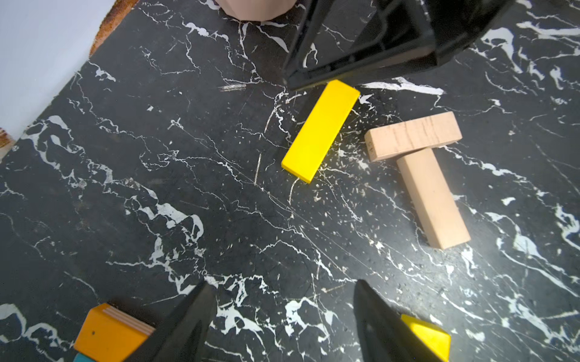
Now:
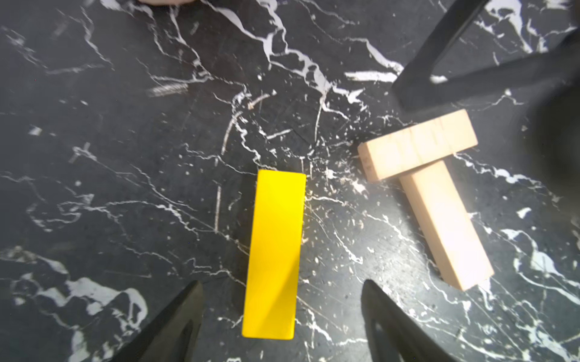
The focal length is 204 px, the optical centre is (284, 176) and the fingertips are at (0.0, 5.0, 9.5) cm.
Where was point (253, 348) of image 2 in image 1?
[273, 269]
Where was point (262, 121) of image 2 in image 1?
[295, 112]
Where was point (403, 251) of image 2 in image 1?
[396, 217]
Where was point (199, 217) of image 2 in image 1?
[244, 173]
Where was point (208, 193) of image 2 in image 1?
[252, 158]
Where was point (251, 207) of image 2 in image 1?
[281, 168]
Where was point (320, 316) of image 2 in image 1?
[325, 256]
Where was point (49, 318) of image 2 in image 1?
[143, 226]
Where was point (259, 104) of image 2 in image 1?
[293, 100]
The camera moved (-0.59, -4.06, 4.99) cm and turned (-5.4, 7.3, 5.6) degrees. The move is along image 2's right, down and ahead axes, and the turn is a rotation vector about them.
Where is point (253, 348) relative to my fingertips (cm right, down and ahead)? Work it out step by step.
Match in image 1: (273, 269)
Lens distortion: small
With the camera's turn undone = (273, 269) rotated by (5.4, -7.3, -5.6) degrees = (256, 249)
Parallax in y = 249 − 348 = -99 px
Pixels from centre = 249 − 176 = 73 px
Depth = (focal length × move down − pixels from centre × move ahead) / parallax = (204 × (-4.06) − 73 × 4.99) / (-99) = (-828.24 − 364.27) / (-99) = -1192.51 / (-99) = 12.0 cm
Right of the camera ≈ -1.8 cm
Down from the camera ≈ 9.5 cm
From the fingertips = (right, down, depth) − fingertips = (-1.8, 9.5, 12.0) − (0.0, 5.0, 9.5) = (-1.8, 4.5, 2.5) cm
If I closed now, would that point be between the fingertips? no
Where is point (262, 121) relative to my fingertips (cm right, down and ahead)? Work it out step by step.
Match in image 1: (295, 112)
Lens distortion: small, but non-square pixels can throw off triangulation
Estimated depth ≈ 14.2 cm
Right of the camera ≈ -1.5 cm
Down from the camera ≈ -3.6 cm
From the fingertips = (right, down, depth) − fingertips = (-1.5, -3.6, 14.2) − (0.0, 5.0, 9.5) = (-1.5, -8.6, 4.7) cm
If I closed now, would that point be between the fingertips? no
